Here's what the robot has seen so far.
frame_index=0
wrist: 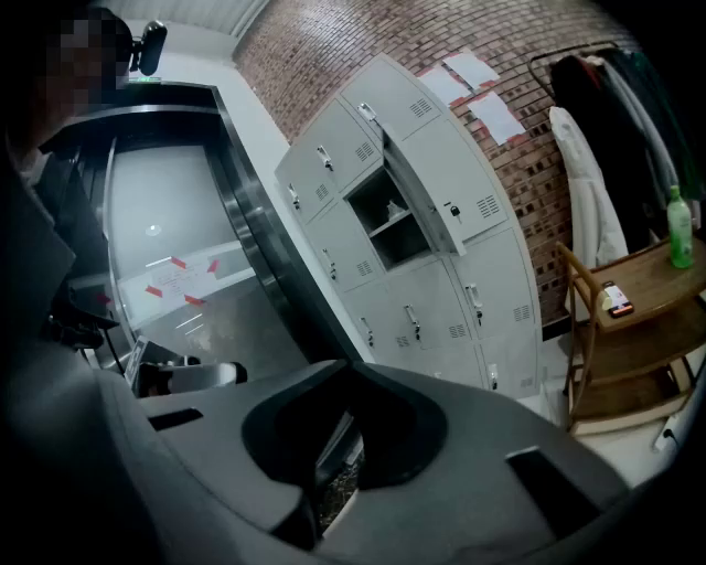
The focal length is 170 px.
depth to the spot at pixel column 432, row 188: 362mm
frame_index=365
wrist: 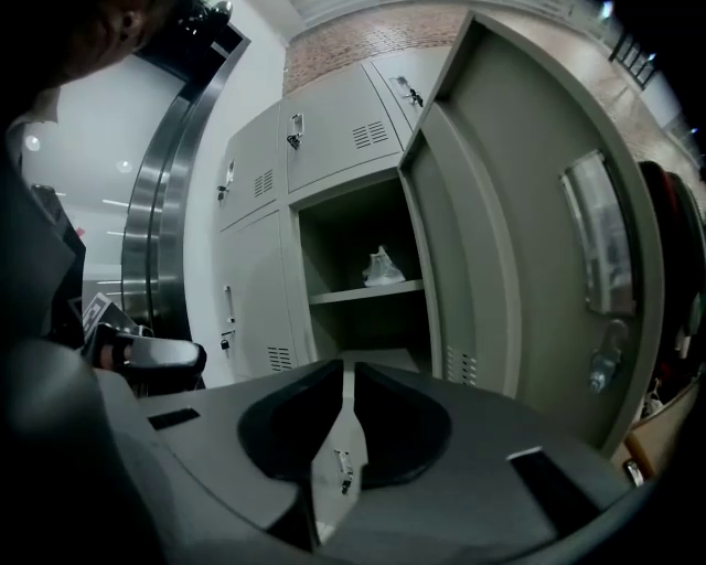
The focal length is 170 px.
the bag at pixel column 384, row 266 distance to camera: 363mm
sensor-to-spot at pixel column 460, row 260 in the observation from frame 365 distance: 179mm
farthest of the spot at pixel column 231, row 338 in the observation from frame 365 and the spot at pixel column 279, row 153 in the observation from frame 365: the spot at pixel column 231, row 338 in the observation from frame 365
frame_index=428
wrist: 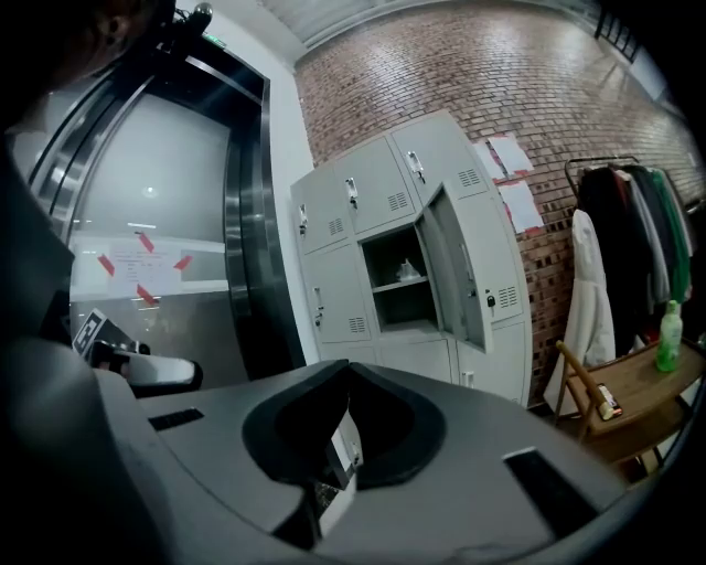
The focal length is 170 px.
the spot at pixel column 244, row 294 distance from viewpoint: 758mm
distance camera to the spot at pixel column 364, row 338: 687mm
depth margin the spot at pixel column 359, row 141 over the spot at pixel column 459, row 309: 696mm
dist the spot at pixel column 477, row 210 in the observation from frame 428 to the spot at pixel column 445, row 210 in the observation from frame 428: 238mm
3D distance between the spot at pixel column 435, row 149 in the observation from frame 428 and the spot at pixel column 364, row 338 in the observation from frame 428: 840mm
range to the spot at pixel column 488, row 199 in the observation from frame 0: 447mm
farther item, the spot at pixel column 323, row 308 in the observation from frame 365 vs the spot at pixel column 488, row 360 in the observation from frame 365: the spot at pixel column 323, row 308 in the observation from frame 365
